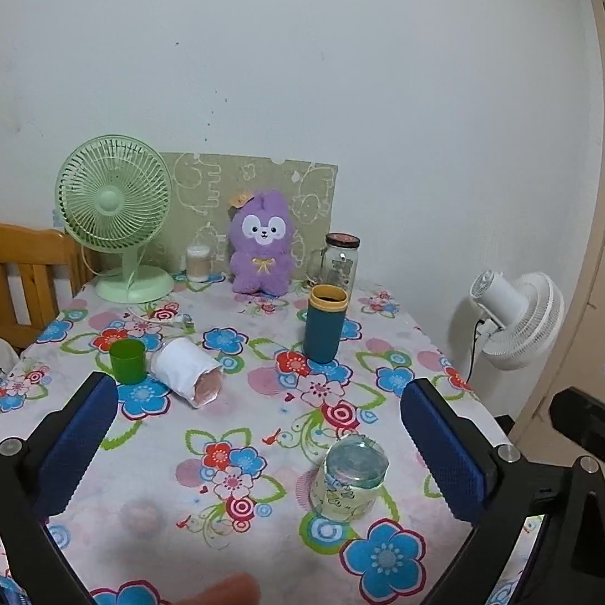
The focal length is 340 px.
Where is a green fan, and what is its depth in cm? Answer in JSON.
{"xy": [115, 224], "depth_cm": 54.8}
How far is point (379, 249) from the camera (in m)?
0.820
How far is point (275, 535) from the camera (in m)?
0.243
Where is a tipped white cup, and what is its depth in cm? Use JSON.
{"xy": [187, 372], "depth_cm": 38.5}
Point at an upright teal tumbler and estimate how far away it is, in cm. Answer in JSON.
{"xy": [326, 324], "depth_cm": 48.1}
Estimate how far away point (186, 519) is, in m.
0.252
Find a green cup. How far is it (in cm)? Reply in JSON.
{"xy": [127, 361], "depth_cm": 40.8}
